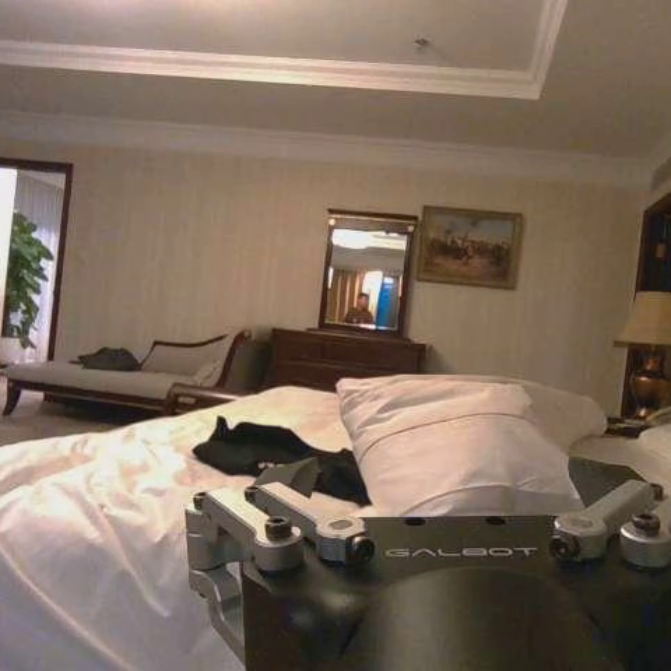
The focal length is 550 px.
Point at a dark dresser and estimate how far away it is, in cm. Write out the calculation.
Pixel: (315, 359)
Opposite edges: (273, 356), (422, 367)
Size in the image = √((422 − 273)² + (367 − 356)²) = 149 px
Real size ≈ 108.1 cm
Distance = focal length × real size / size in the image = 550 × 108.1 / 149 = 399.0 cm
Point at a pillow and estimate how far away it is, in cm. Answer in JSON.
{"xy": [445, 446], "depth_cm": 96.7}
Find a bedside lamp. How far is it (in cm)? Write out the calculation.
Pixel: (656, 325)
Opposite edges: (640, 292), (666, 387)
Size in the image = √((666 − 640)² + (387 − 292)²) = 98 px
Real size ≈ 53.6 cm
Distance = focal length × real size / size in the image = 550 × 53.6 / 98 = 300.8 cm
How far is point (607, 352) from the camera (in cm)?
421.6
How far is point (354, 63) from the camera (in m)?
3.382
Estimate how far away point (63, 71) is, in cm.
363.3
